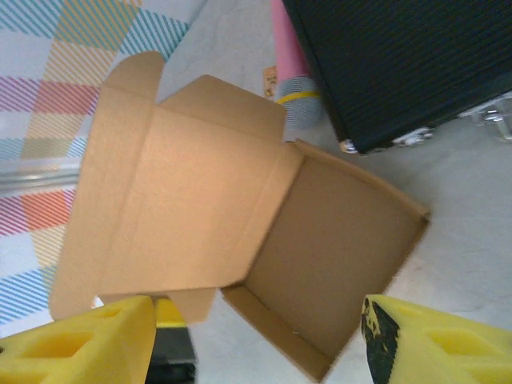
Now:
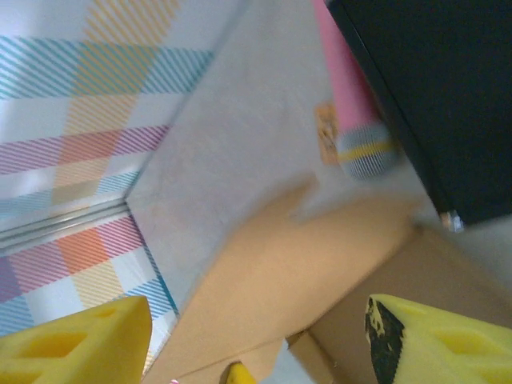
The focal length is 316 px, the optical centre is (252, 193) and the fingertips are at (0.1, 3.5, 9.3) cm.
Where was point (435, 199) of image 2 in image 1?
[338, 131]
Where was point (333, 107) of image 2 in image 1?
[276, 68]
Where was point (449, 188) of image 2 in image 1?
[346, 119]
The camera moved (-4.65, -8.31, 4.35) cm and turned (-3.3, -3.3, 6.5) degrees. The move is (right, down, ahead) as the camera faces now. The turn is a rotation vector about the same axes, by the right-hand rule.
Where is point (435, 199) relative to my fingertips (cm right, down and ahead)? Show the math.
Match in image 1: (338, 131)
Lens distortion: small
Without the rotation = (338, 131) rotated by (3.3, 3.3, -6.5) degrees = (350, 100)
Shift in y = 100 - 199 = -99 px
Pixels from centre = 100 - 193 = -93 px
Depth = (focal length × move down - pixels from centre × move ahead) / shift = (316 × (-8.31) - (-93) × 4.35) / (-99) = (-2625.96 - (-404.55)) / (-99) = -2221.41 / (-99) = 22.4 cm
Right of the camera = (x - centre x) × depth / focal length = (435 - 252) × 22.4 / 316 = 13.0 cm
Down from the camera = (y - centre y) × depth / focal length = (199 - 193) × 22.4 / 316 = 0.4 cm
Offset = (right, down, depth) - fingertips = (13.0, 0.4, 22.4) - (0.1, 3.5, 9.3) = (12.9, -3.1, 13.1) cm
Between the fingers? no
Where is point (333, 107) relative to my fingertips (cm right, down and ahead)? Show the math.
Match in image 1: (276, 68)
Lens distortion: small
Without the rotation = (276, 68) rotated by (3.3, 3.3, -6.5) degrees = (279, 43)
Shift in y = 43 - 107 = -64 px
Pixels from centre = 43 - 193 = -150 px
Depth = (focal length × move down - pixels from centre × move ahead) / shift = (316 × (-8.31) - (-150) × 4.35) / (-64) = (-2625.96 - (-652.5)) / (-64) = -1973.46 / (-64) = 30.8 cm
Right of the camera = (x - centre x) × depth / focal length = (333 - 252) × 30.8 / 316 = 7.9 cm
Down from the camera = (y - centre y) × depth / focal length = (107 - 193) × 30.8 / 316 = -8.4 cm
Offset = (right, down, depth) - fingertips = (7.9, -8.4, 30.8) - (0.1, 3.5, 9.3) = (7.8, -11.9, 21.5) cm
Between the fingers? no
